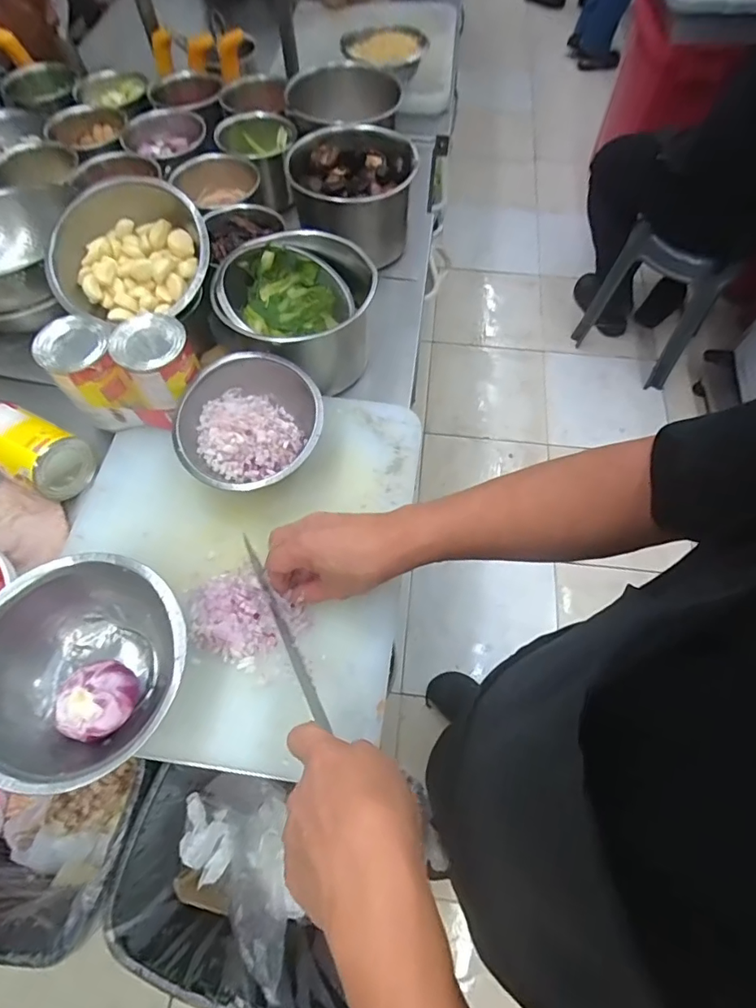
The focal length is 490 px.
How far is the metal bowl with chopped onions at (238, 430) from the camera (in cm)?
50.1
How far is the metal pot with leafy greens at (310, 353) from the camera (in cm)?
57.2
